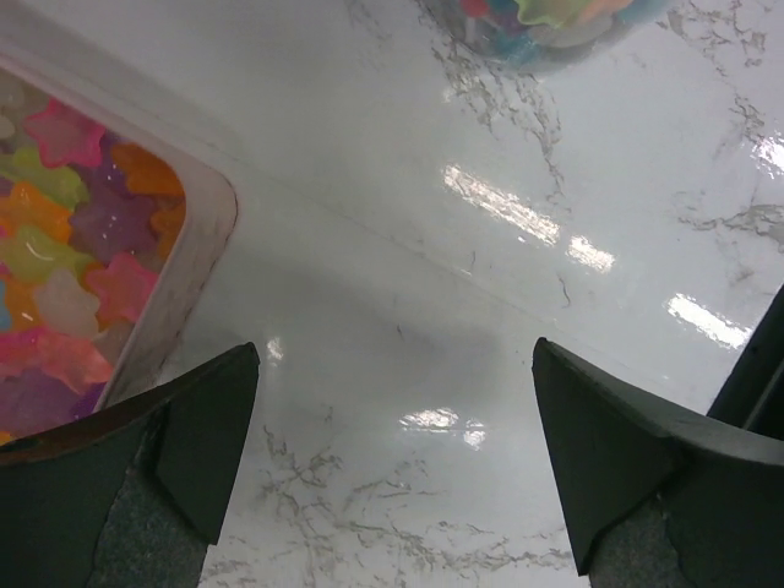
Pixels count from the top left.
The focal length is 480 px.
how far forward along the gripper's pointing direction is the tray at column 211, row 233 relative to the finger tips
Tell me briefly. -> Around 1.3 cm forward.
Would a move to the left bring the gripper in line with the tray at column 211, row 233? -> Yes.
